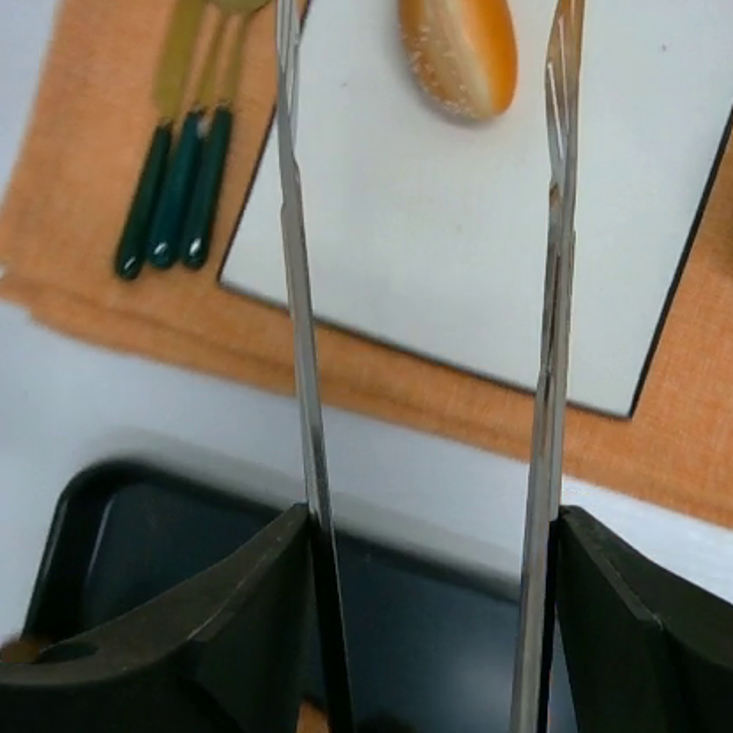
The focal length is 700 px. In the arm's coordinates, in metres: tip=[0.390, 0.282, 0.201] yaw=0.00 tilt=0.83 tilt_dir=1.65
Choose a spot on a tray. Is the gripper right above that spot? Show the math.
Tray: at (431, 633)
Spot straight below the gripper: (476, 446)
Error right in the picture: about -0.025 m
Error up in the picture: about -0.100 m
Picture right, in the arm's axes = (cos(yaw), sin(yaw)) = (cos(0.00), sin(0.00)) = (1.000, 0.000)
Picture up, in the arm's axes = (-sin(yaw), cos(yaw)) = (0.000, 1.000)
Move = error right * picture right + error up * picture up = -0.025 * (1.000, 0.000) + (-0.100) * (0.000, 1.000) = (-0.025, -0.100) m
Goal = tip + move = (0.390, 0.282) + (-0.025, -0.100) = (0.365, 0.182) m
Distance to move = sqrt((-0.025)^2 + (-0.100)^2) = 0.103 m
Lined up (within 0.02 m)? 0.103 >= 0.02, so no
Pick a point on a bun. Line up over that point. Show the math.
Bun: at (456, 27)
Spot straight below the gripper: (476, 446)
Error right in the picture: about -0.004 m
Error up in the picture: about 0.182 m
Picture right, in the arm's axes = (cos(yaw), sin(yaw)) = (cos(0.00), sin(0.00)) = (1.000, 0.000)
Picture up, in the arm's axes = (-sin(yaw), cos(yaw)) = (0.000, 1.000)
Move = error right * picture right + error up * picture up = -0.004 * (1.000, 0.000) + 0.182 * (0.000, 1.000) = (-0.004, 0.182) m
Goal = tip + move = (0.390, 0.282) + (-0.004, 0.182) = (0.386, 0.464) m
Distance to move = sqrt((-0.004)^2 + 0.182^2) = 0.182 m
Already lined up (within 0.02 m)? 0.182 >= 0.02, so no
